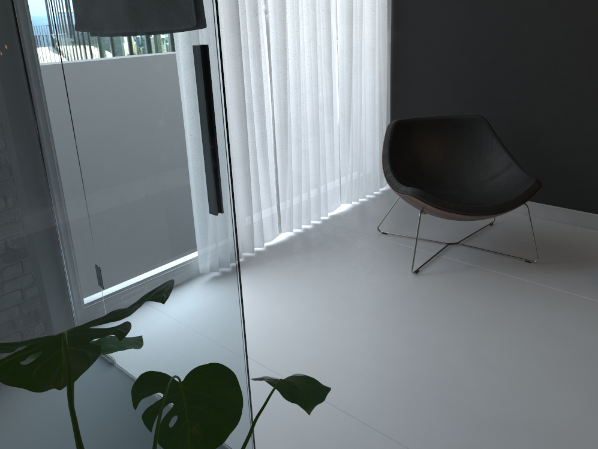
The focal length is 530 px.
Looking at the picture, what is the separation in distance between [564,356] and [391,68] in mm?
2351

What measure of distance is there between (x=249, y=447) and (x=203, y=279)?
0.61m

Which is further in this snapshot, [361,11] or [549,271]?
[361,11]

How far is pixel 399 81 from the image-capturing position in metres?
3.76

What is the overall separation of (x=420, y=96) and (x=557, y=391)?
2.29 meters

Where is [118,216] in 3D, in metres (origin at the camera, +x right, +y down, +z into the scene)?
(-0.39, -0.02, 1.14)

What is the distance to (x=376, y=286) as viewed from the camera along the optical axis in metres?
2.70

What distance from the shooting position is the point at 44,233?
1027 mm

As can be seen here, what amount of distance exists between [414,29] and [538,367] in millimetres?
2390

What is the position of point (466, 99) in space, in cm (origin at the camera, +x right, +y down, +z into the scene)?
(112, -83, 347)

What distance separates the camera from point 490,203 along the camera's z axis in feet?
9.34

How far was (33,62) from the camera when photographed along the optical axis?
932 mm

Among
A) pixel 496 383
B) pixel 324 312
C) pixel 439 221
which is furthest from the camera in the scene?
pixel 439 221

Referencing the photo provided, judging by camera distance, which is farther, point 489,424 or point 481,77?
point 481,77

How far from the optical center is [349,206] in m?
3.77

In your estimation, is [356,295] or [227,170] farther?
[356,295]

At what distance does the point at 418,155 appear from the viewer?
3.16m

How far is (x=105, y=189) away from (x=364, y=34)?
276cm

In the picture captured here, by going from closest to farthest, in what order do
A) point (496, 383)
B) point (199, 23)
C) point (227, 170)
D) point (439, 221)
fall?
point (199, 23) < point (227, 170) < point (496, 383) < point (439, 221)

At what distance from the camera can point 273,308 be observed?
2.56 m

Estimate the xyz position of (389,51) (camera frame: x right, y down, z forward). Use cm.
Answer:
(65, -124, 371)

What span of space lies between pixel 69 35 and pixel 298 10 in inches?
84.7

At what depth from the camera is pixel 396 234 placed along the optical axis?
3250 millimetres
